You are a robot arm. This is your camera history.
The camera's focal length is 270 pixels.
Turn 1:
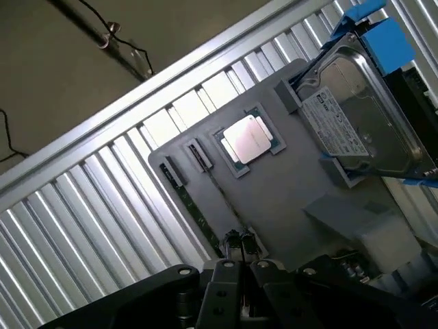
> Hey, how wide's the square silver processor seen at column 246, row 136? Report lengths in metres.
Just about 0.049 metres.
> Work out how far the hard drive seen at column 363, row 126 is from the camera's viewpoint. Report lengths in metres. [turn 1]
Approximately 0.186 metres.
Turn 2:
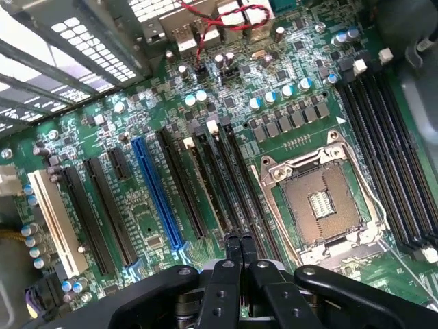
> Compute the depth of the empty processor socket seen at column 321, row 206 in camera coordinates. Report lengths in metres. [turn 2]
Somewhere near 0.211 metres.
